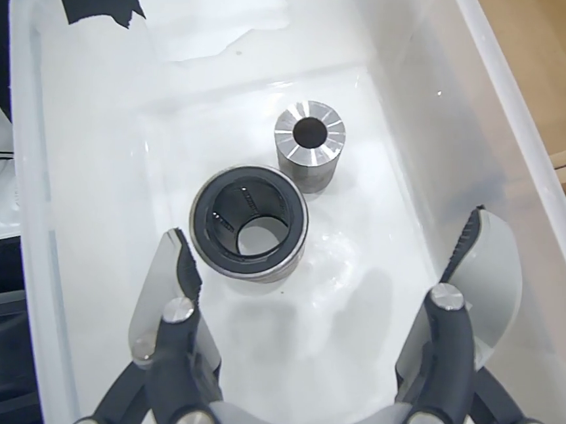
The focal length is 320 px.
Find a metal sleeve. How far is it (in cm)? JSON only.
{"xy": [308, 153], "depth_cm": 16.2}
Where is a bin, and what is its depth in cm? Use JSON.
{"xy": [26, 163], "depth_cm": 11.3}
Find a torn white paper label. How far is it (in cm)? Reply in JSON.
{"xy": [211, 19], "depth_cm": 16.3}
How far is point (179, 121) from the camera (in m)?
0.214
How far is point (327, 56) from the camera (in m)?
0.213
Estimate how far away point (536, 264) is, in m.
0.126
